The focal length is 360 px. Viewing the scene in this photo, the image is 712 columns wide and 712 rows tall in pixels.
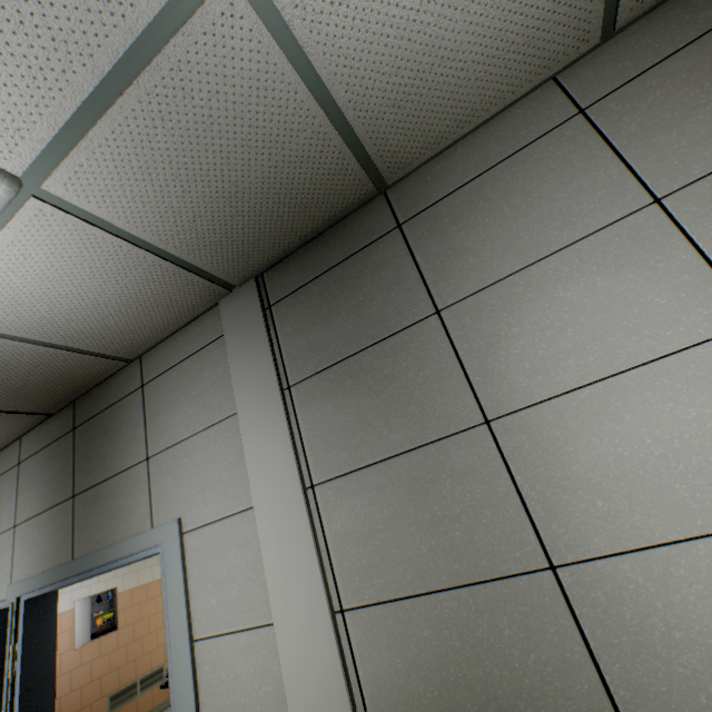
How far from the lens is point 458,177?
1587 mm

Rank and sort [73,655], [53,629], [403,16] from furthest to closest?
[73,655] → [53,629] → [403,16]

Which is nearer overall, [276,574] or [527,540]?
[527,540]

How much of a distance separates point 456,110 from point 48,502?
3.57 metres

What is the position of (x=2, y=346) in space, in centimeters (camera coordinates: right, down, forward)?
(-192, -5, 194)

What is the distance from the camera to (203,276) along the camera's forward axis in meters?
1.92

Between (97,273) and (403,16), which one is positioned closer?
(403,16)

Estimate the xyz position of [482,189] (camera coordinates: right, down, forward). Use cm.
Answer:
(54, -71, 152)

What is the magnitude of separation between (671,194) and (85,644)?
804cm

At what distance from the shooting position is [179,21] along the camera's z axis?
0.99 metres

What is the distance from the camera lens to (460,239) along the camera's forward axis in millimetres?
1521

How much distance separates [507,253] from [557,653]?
135 centimetres

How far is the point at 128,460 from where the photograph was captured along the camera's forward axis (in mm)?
2270

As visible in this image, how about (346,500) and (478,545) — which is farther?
(346,500)

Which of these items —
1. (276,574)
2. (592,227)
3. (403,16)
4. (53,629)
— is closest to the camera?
(403,16)

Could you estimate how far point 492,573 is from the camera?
1.21 m

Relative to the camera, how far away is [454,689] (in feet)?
3.89

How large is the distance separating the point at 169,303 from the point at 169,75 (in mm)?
1190

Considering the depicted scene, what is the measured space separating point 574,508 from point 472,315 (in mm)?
750

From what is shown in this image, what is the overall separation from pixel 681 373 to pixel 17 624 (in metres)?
3.99

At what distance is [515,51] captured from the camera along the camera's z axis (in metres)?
1.32

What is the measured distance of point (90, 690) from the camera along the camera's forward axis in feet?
16.7

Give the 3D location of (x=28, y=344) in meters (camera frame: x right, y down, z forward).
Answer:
(-1.82, -0.07, 1.98)
